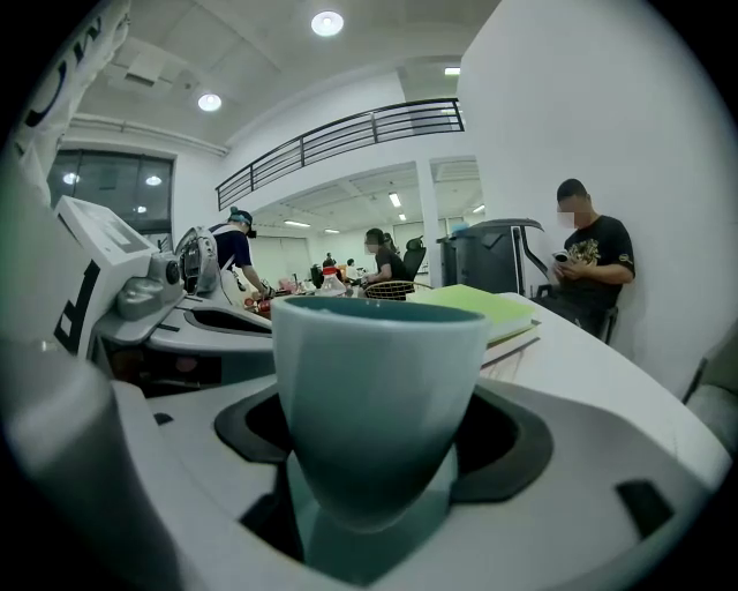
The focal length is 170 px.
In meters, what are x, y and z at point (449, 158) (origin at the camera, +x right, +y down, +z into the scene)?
(1.184, -2.106, 2.227)

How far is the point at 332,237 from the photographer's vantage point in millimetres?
5782

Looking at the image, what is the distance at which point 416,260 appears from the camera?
6.457ft

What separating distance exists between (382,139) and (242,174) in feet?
11.751

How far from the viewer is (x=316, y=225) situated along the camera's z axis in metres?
5.239

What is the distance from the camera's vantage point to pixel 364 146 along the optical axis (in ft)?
8.158

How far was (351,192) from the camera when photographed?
11.608 feet

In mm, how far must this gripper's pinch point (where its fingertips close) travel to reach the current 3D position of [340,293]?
279

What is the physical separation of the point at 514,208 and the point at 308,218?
5069 mm

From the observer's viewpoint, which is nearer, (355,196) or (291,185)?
(291,185)

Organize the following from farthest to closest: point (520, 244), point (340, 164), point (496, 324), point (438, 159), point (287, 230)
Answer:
1. point (287, 230)
2. point (340, 164)
3. point (438, 159)
4. point (520, 244)
5. point (496, 324)

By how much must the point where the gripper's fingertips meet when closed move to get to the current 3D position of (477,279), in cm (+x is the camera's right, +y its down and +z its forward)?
(74.6, -14.3, 102.6)

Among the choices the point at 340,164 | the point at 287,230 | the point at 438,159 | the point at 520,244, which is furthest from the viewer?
the point at 287,230

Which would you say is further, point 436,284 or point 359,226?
point 359,226

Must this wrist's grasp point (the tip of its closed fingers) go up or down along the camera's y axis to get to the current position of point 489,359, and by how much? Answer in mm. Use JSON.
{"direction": "down", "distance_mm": 45}

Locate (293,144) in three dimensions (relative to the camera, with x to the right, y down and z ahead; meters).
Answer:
(-1.700, -3.128, 2.851)

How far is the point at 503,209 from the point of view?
166.1 cm

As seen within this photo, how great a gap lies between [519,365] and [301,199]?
14.309ft

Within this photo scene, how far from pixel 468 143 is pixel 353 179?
2099 mm

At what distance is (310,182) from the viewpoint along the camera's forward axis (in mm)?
2851

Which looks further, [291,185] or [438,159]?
[291,185]

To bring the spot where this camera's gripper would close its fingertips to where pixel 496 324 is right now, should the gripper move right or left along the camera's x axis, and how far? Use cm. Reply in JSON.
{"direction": "right", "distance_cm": 18.3}

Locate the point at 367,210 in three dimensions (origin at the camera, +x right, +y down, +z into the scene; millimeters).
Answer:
(-194, -2451, 4939)

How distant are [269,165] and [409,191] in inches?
132.64

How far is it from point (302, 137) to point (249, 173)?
66.22 inches

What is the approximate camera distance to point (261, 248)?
5.074 m

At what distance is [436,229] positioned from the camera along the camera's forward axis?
250.0cm
